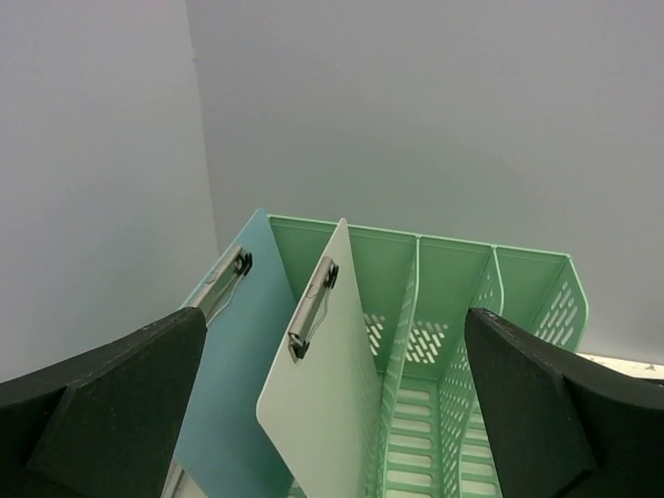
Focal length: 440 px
Operator: Looking at this frame, how far are the fingertips from the metal clip at (323, 280) in cm?
Robot: 21.0 centimeters
